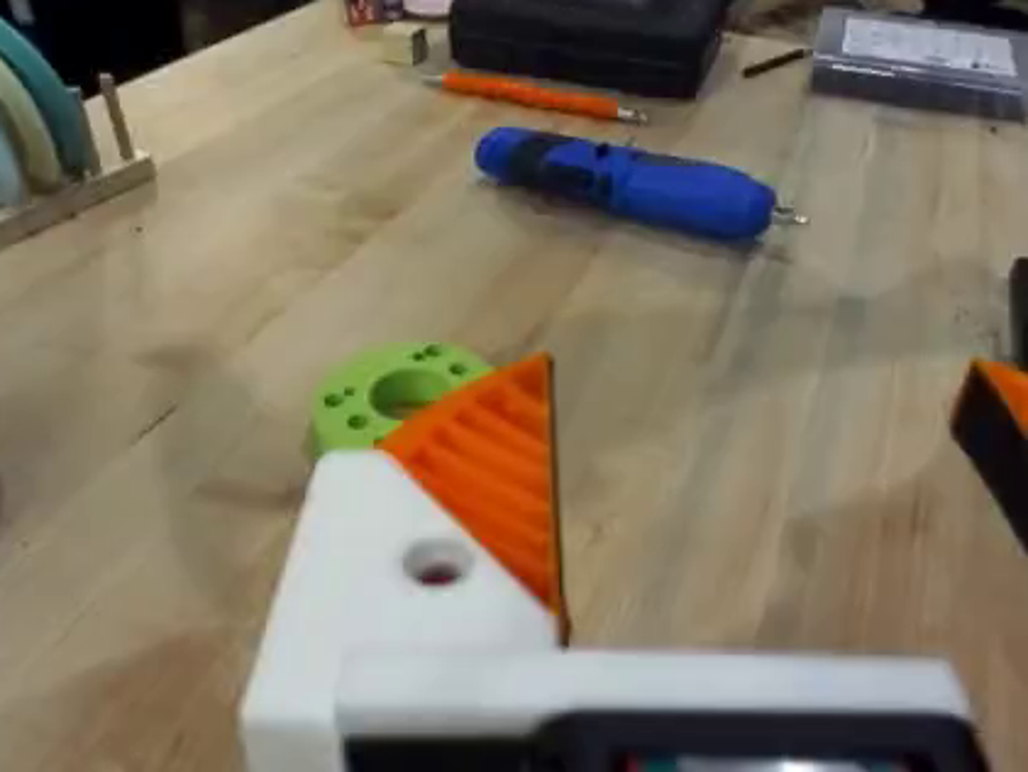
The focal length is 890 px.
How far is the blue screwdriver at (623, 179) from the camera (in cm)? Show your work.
True size: about 22.0 cm
Endpoints: (478, 143), (791, 222)
Size in pixels = sqrt((791 - 478)^2 + (222 - 143)^2) = 323 px
Distance from the camera = focal length * true size / size in pixels = 890 * 22.0 / 323 = 60.6 cm
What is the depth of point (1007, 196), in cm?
65.1
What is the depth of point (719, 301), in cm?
51.9
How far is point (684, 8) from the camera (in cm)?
80.7
